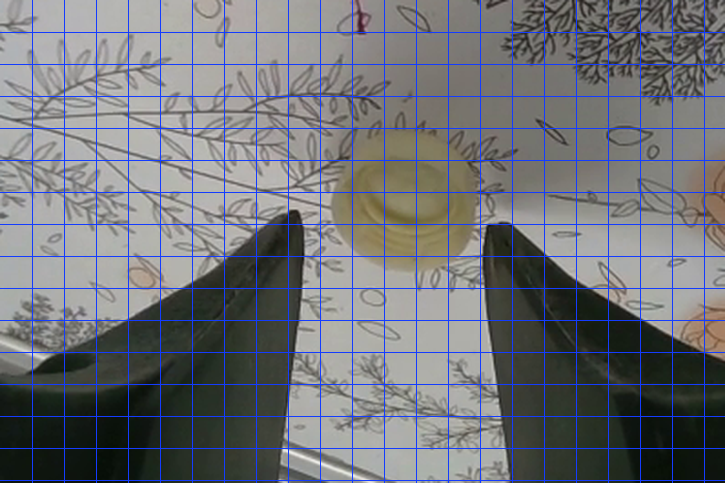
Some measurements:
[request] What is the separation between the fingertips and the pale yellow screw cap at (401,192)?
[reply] ~0.3 inches
